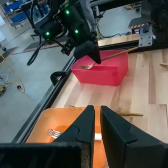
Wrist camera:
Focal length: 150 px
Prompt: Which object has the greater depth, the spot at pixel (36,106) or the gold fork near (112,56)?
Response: the spot at pixel (36,106)

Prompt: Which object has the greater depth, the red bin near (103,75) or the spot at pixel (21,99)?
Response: the spot at pixel (21,99)

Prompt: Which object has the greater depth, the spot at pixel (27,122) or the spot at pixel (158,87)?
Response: the spot at pixel (27,122)

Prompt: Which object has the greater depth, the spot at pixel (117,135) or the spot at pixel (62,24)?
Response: the spot at pixel (62,24)

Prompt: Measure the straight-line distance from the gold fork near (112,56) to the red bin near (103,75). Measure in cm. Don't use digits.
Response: eleven centimetres

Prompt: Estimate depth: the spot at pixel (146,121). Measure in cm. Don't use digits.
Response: thirty-seven centimetres

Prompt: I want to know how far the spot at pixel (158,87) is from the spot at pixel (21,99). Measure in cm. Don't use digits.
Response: two hundred twenty-three centimetres

